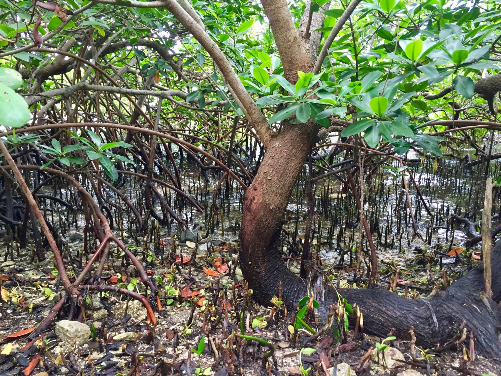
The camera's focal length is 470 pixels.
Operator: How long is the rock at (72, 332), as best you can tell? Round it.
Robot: 0.1 metres
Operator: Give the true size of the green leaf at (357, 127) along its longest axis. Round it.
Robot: 0.1 metres
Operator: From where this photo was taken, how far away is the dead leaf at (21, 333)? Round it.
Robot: 1.4 metres
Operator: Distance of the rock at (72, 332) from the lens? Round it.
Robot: 1.4 metres
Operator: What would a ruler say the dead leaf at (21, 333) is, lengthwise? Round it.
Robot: 0.1 metres
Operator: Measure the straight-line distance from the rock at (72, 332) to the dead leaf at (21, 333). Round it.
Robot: 0.2 metres
